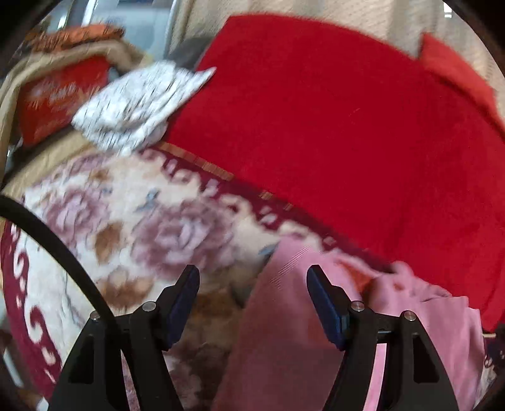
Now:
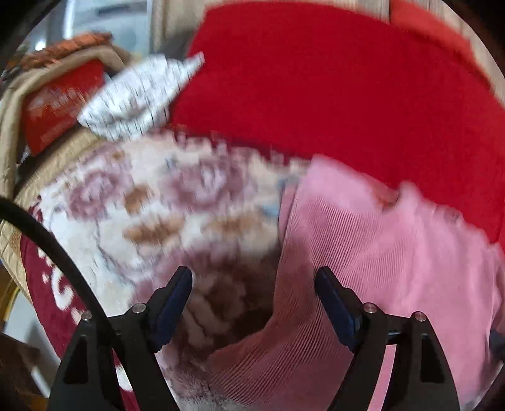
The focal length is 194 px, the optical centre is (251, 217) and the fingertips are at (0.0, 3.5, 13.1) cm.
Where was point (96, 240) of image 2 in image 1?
[64, 284]
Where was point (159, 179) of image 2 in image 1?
[136, 218]
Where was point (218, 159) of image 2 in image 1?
[203, 206]
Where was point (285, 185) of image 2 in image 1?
[267, 261]
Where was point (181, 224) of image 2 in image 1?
[146, 290]
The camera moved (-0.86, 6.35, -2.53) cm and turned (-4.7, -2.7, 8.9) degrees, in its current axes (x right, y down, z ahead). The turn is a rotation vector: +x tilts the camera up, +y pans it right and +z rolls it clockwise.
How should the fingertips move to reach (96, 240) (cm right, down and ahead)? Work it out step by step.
Match in image 1: (64, 284)
Lens distortion: too large to triangulate
Depth ≈ 16.5 cm
Right of the camera ≈ -17.4 cm
Down from the camera ≈ 2.6 cm
From the fingertips = (right, down, depth) - fingertips = (-17.4, 2.6, 16.5) - (0.0, 3.5, 13.1) = (-17.4, -0.9, 3.4) cm
Would closing now pinch that exact spot? no
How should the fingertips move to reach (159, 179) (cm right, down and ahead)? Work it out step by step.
Match in image 1: (136, 218)
Lens distortion: too large to triangulate
Depth ≈ 25.6 cm
Right of the camera ≈ -13.4 cm
Down from the camera ≈ -5.6 cm
From the fingertips = (right, down, depth) - fingertips = (-13.4, -5.6, 25.6) - (0.0, 3.5, 13.1) = (-13.4, -9.1, 12.5) cm
Would closing now pinch that exact spot? no
